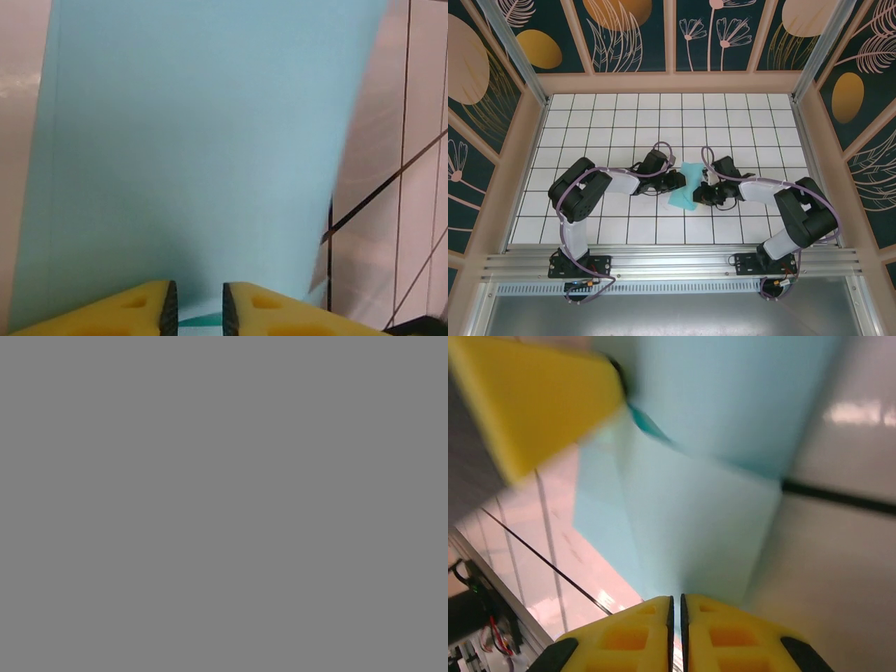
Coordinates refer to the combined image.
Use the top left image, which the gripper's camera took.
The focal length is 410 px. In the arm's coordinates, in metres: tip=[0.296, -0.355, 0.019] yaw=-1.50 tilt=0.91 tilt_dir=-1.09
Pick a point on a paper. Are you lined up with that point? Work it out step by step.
Paper: pixel (196, 106)
Where the gripper would land, going straight down: (167, 286)
Error right in the picture ≈ 0.011 m
Error up in the picture ≈ 0.043 m
Picture right, in the arm's axes = (cos(yaw), sin(yaw)) = (cos(-1.50), sin(-1.50)) = (0.071, -0.997)
Picture up, in the arm's axes = (-sin(yaw), cos(yaw)) = (0.997, 0.071)
Move = error right × picture right + error up × picture up = 0.011 × (0.071, -0.997) + 0.043 × (0.997, 0.071) = (0.044, -0.008) m
New position = tip + move = (0.296, -0.355) + (0.044, -0.008) = (0.340, -0.363) m
Distance to move = √(0.044² + (-0.008)²) = 0.045 m
Lined up (within 0.02 m)? 0.045 ≥ 0.02, so no
